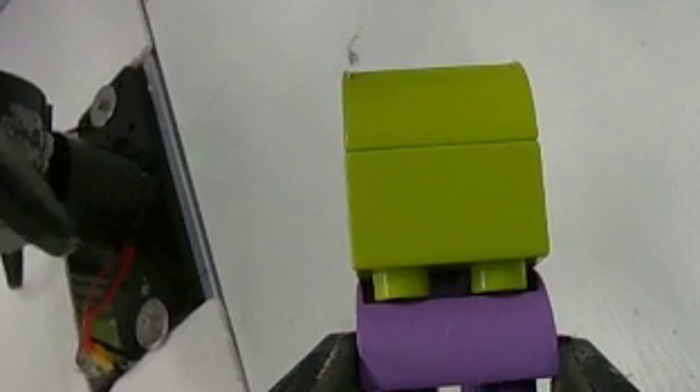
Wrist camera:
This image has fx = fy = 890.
- the lime green brick @ (447, 202) major axis length: 3.1 centimetres
- the lime green brick @ (447, 202) span across: 1.9 centimetres
- the lime green brick @ (447, 202) z-depth: 14.1 centimetres
